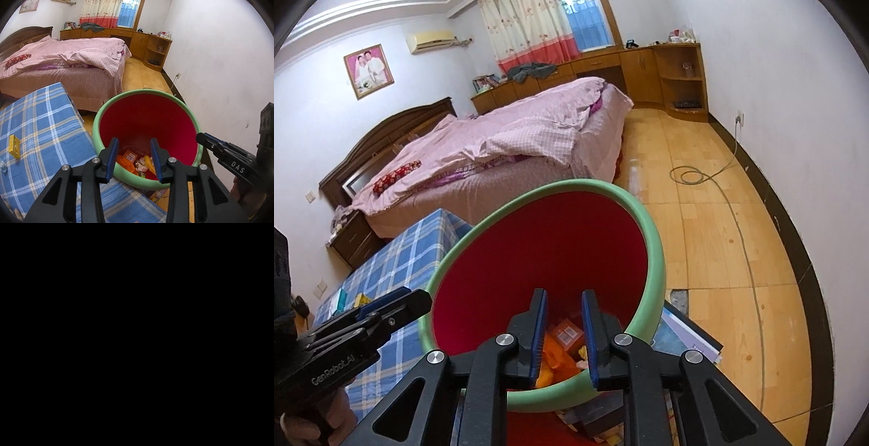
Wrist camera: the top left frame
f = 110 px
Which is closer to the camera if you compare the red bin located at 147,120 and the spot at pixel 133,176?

spot at pixel 133,176

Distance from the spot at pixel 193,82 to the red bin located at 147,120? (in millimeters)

1115

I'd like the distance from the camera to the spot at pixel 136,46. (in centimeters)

242.5

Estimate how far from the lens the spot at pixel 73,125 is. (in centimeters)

18.6

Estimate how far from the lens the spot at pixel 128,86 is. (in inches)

57.2

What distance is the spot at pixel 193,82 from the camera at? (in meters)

1.118

